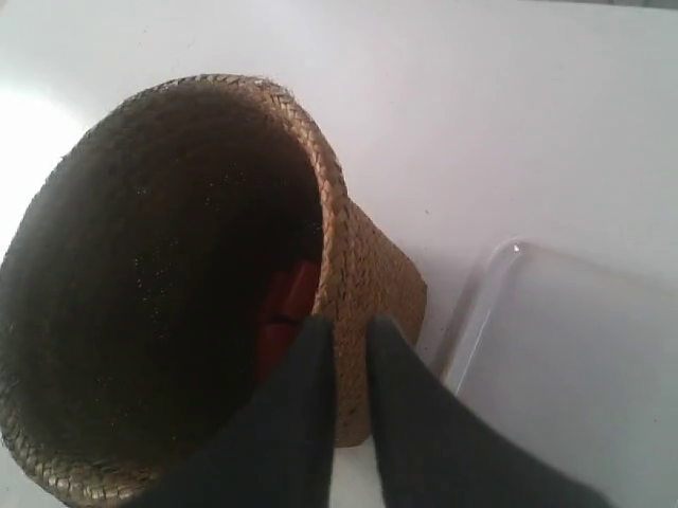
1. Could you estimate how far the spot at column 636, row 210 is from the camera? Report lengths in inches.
17.9
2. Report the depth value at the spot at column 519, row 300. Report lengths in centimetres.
45.9
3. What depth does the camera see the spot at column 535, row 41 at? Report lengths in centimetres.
55.7
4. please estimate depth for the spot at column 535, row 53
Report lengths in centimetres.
55.1
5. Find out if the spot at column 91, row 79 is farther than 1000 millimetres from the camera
No.
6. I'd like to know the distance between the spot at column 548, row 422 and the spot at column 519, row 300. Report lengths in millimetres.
101
